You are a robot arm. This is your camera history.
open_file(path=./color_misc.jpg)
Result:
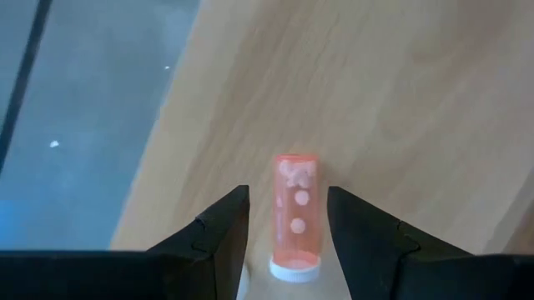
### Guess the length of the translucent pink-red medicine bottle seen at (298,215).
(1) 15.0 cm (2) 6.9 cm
(2) 6.9 cm

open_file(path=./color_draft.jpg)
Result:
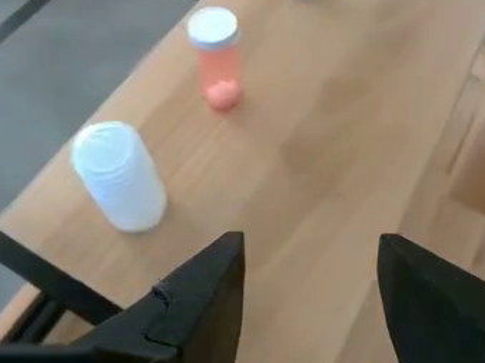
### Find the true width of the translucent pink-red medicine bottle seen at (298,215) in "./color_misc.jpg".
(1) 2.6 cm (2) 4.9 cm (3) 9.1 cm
(1) 2.6 cm

